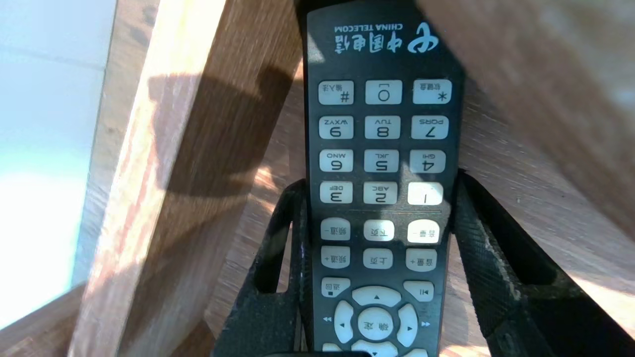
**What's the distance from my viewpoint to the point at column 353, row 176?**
9.6 cm

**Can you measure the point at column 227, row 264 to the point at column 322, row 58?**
10.3 cm

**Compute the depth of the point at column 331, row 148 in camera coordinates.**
9.5 cm

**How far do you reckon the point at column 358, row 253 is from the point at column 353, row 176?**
2.4 cm

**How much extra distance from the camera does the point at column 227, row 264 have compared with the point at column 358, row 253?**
4.8 cm

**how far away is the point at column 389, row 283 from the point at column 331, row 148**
4.6 cm

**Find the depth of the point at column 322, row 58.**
9.0 cm

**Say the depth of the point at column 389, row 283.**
10.0 cm

